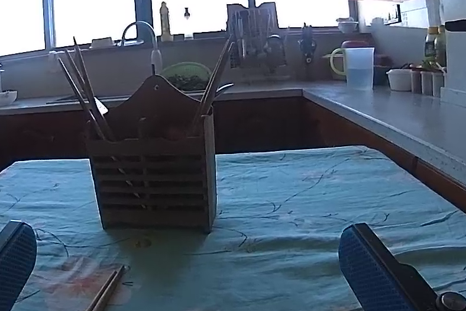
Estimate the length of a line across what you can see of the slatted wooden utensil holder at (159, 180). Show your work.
Actual size ~ 17.7 cm
Edges: (151, 77), (151, 227)
Size in the image = 227 - 77 = 150 px
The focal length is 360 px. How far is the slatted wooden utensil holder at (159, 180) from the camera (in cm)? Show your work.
Depth = focal length * actual size / size in the image = 360 * 17.7 / 150 = 42.5 cm
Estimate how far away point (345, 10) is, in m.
2.155
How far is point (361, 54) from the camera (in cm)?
141.4
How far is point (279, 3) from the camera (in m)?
2.298
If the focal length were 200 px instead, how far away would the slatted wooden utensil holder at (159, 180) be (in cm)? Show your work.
Depth = focal length * actual size / size in the image = 200 * 17.7 / 150 = 23.6 cm
